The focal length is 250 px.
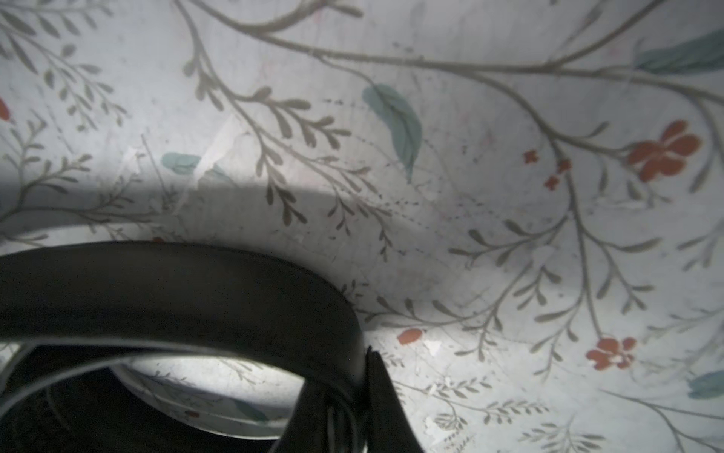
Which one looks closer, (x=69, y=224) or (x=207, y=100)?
(x=207, y=100)

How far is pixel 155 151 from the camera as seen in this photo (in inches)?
3.18

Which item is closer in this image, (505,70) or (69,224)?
(505,70)

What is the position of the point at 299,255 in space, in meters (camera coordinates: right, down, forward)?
(-0.019, 0.011, 0.093)

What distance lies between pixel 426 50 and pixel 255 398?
0.512 feet

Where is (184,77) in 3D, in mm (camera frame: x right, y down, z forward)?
(-47, -38, 72)

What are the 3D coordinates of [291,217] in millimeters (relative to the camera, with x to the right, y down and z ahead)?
(-20, -1, 87)

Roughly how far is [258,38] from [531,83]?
72 millimetres

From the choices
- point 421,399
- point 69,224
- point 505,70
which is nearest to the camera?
point 505,70

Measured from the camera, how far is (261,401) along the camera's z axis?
5.13 inches

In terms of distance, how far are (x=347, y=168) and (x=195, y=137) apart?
0.156 feet

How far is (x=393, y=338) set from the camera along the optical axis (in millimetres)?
106

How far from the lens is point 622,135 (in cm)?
7.0

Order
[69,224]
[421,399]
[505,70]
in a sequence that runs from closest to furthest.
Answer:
[505,70] → [69,224] → [421,399]

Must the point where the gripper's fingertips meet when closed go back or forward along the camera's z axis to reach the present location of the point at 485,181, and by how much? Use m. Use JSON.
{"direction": "back", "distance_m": 0.018}

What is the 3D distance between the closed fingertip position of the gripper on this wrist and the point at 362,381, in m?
0.018

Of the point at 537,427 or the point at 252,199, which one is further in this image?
the point at 537,427

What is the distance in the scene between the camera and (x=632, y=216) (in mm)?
79

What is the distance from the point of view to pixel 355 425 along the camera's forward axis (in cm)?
7.6

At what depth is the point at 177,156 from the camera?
0.265 feet

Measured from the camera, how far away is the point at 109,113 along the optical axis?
77mm

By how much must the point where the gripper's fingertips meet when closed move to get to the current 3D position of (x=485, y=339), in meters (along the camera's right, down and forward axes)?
(0.054, -0.006, 0.008)

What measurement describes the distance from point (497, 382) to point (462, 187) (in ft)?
0.293

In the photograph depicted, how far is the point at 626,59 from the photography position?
0.063 metres

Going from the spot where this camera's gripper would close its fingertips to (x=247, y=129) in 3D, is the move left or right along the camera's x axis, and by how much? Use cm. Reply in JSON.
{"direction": "left", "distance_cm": 3.2}

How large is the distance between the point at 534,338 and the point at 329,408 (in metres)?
0.084

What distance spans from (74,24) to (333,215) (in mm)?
85
